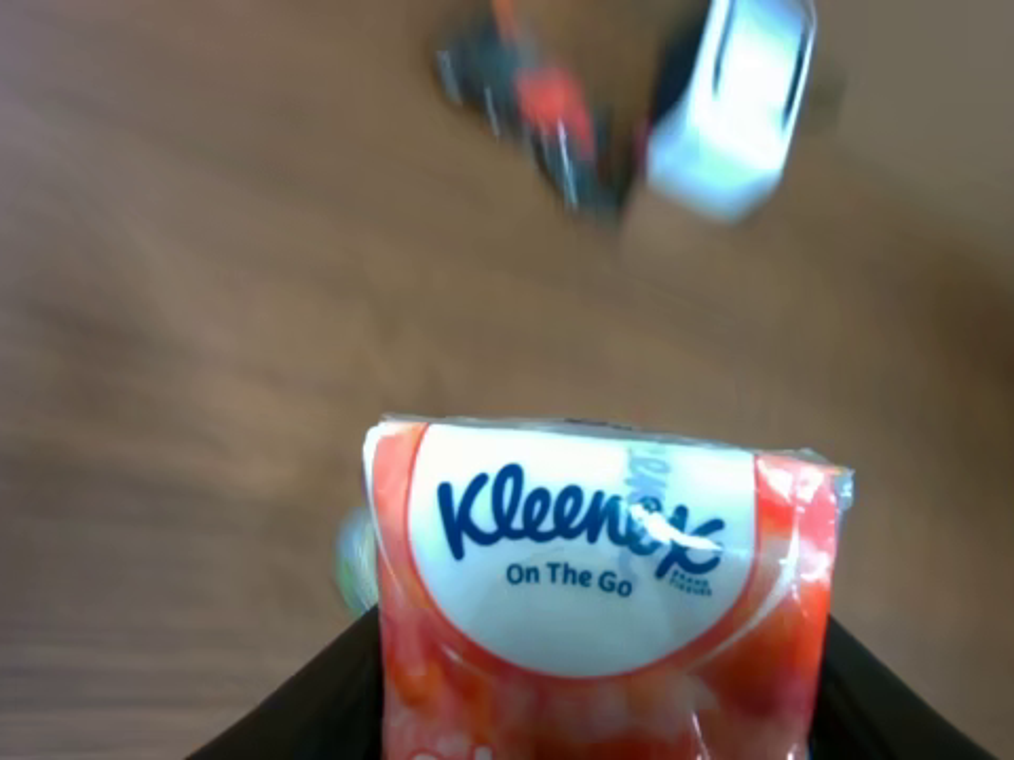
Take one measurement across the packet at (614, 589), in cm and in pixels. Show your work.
Real size ≈ 4.6 cm
Opposite edges: (381, 589), (829, 589)
Size in the image = 829 - 381 = 448 px
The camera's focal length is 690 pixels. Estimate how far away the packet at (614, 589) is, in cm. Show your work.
Distance = focal length × real size / size in the image = 690 × 4.6 / 448 = 7.1 cm
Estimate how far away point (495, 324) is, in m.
0.378
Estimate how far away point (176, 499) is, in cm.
27.4
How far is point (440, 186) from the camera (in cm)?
37.8
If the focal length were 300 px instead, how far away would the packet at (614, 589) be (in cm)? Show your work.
Distance = focal length × real size / size in the image = 300 × 4.6 / 448 = 3.1 cm
